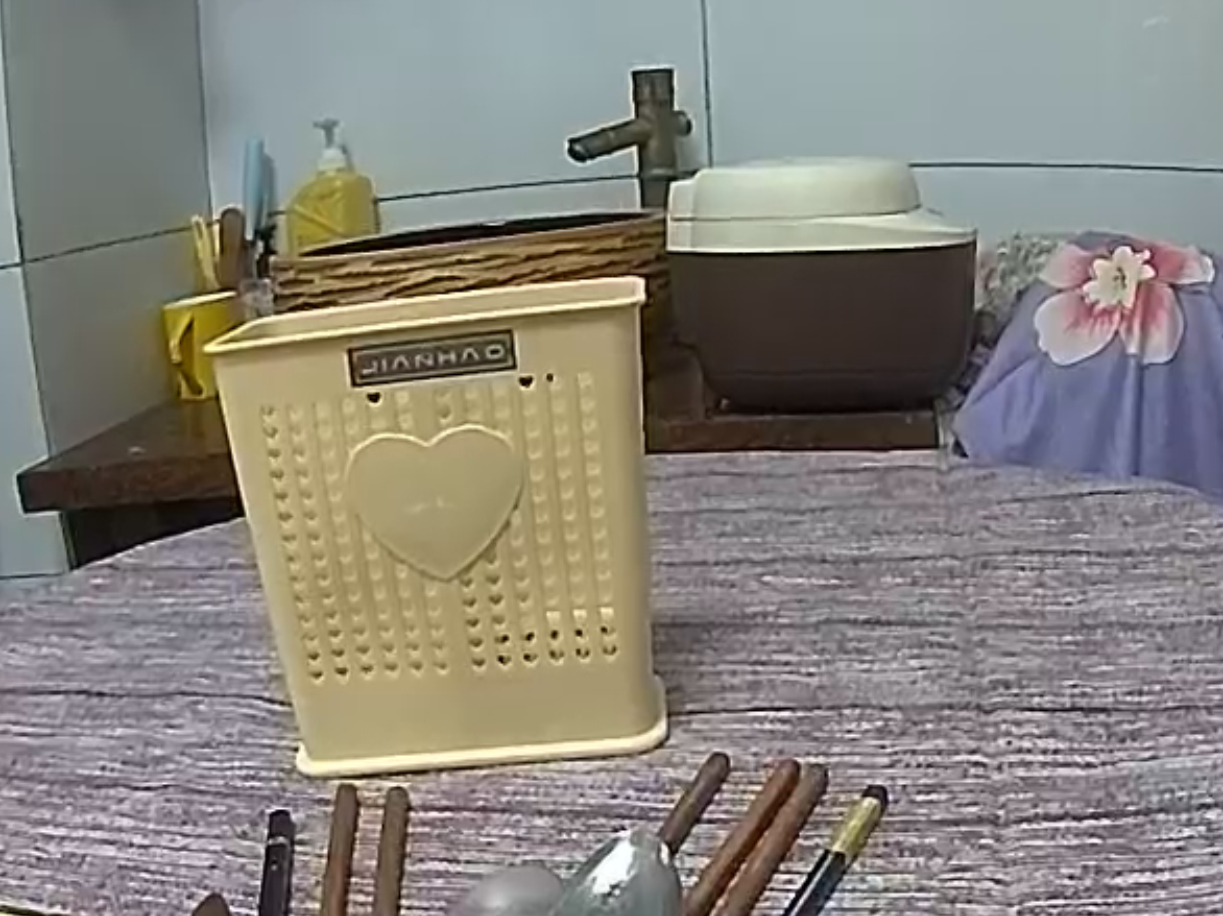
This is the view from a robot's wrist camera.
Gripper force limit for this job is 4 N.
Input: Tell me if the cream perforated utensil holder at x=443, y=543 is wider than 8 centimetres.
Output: yep
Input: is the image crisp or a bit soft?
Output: a bit soft and grainy
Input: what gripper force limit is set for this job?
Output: The gripper force limit is 4 N.
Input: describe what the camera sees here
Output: A cream plastic holder with a heart on it stands on a streaky purple-grey table with chopsticks and other utensils in front, and a tap, a soap bottle and a brown and white container behind.
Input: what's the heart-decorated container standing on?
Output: the wood-grain patterned tabletop
